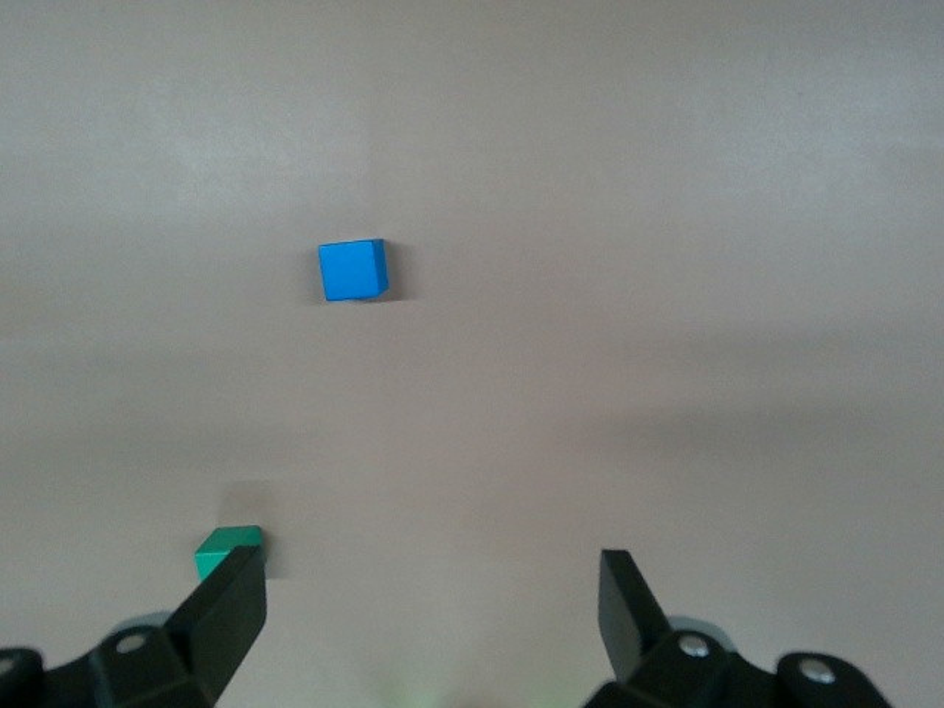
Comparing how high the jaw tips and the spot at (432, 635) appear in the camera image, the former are higher.
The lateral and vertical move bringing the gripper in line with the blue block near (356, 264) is 8.9cm left and 10.0cm up.
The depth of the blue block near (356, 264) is 49.4cm.
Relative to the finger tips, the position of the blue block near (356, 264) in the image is higher.
